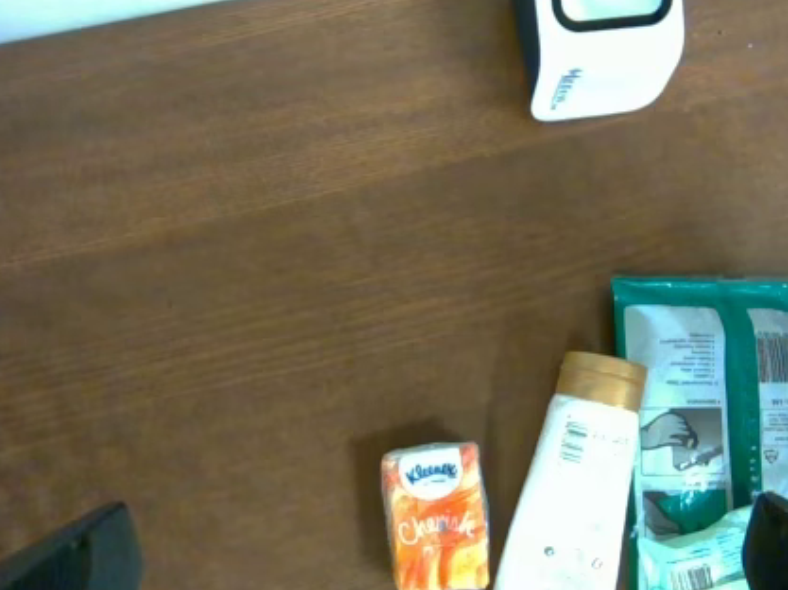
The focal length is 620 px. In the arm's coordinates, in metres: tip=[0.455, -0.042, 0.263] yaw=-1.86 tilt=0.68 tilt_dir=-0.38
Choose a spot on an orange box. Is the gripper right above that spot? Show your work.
Orange box: pixel (433, 492)
Spot straight below the gripper: (409, 475)
Gap right in the image ≈ 0.013 m
Gap up in the image ≈ -0.009 m
Image right, in the arm's axes = (cos(yaw), sin(yaw)) = (cos(-1.86), sin(-1.86)) = (-0.285, -0.958)
Image up, in the arm's axes = (-sin(yaw), cos(yaw)) = (0.958, -0.285)
Move = gap right × image right + gap up × image up = 0.013 × (-0.285, -0.958) + (-0.009) × (0.958, -0.285) = (-0.012, -0.010) m
New position = tip + move = (0.455, -0.042) + (-0.012, -0.010) = (0.443, -0.052) m
Distance to move = √((-0.012)² + (-0.010)²) = 0.016 m
Lined up (within 0.02 m)? 0.016 < 0.02, so yes
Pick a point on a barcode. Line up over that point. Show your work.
Barcode: pixel (777, 347)
Spot straight below the gripper: (409, 475)
Gap right in the image ≈ 0.225 m
Gap up in the image ≈ 0.078 m
Image right, in the arm's axes = (cos(yaw), sin(yaw)) = (cos(-1.86), sin(-1.86)) = (-0.285, -0.958)
Image up, in the arm's axes = (-sin(yaw), cos(yaw)) = (0.958, -0.285)
Move = gap right × image right + gap up × image up = 0.225 × (-0.285, -0.958) + 0.078 × (0.958, -0.285) = (0.011, -0.238) m
New position = tip + move = (0.455, -0.042) + (0.011, -0.238) = (0.466, -0.280) m
Distance to move = √(0.011² + (-0.238)²) = 0.238 m
Lined up before moving (within 0.02 m)? 0.238 ≥ 0.02, so no
